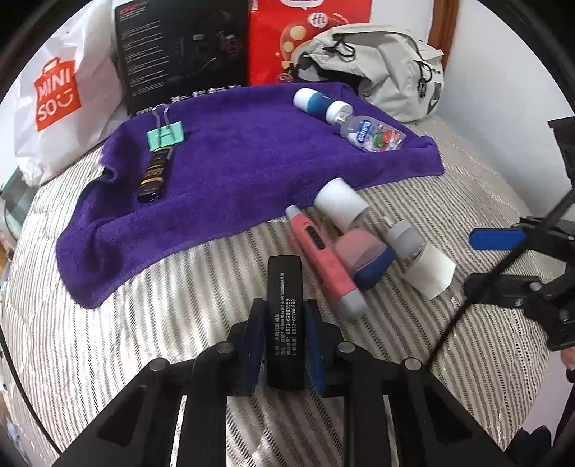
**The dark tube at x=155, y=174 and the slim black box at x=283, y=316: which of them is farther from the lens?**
dark tube

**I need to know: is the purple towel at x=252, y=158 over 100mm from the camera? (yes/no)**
yes

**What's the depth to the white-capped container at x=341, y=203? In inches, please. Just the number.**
5.7

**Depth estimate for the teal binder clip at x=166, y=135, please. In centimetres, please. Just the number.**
20.1

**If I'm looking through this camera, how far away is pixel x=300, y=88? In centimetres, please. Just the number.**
24.3

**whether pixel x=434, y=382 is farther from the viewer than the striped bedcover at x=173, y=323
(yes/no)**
no

